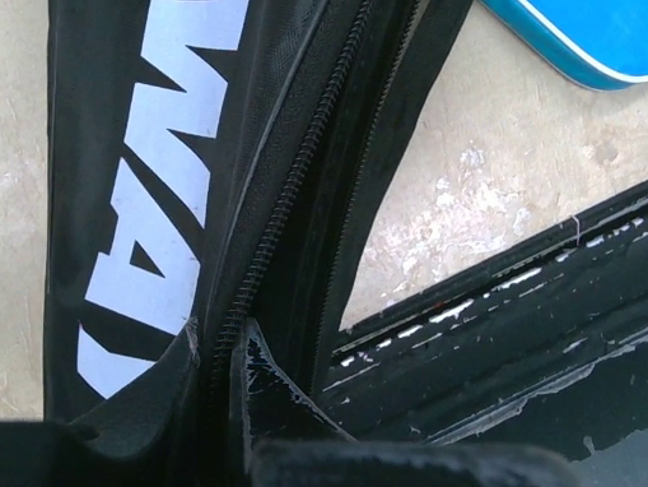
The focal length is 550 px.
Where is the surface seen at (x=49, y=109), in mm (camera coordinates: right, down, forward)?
(-125, -61, 234)

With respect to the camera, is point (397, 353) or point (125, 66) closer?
point (125, 66)

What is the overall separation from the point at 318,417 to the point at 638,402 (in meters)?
0.30

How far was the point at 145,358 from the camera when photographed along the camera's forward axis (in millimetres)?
231

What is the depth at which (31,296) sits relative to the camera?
245mm

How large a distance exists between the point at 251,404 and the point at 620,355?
0.29 meters

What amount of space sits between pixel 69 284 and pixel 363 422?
16.4 centimetres

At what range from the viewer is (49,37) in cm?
23.0

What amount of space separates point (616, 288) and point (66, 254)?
11.27 inches

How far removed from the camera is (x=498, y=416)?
12.12 inches

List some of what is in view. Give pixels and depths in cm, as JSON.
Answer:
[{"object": "black base rail", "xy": [600, 309], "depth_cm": 31.6}]

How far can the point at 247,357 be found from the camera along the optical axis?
111mm

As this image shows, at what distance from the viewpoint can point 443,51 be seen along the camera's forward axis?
0.28m

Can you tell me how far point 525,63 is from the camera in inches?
11.41

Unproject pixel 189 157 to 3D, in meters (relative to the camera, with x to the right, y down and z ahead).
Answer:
(-0.057, -0.036, 0.224)

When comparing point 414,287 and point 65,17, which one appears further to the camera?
point 414,287

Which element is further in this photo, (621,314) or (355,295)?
(621,314)

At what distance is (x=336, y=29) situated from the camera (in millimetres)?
111
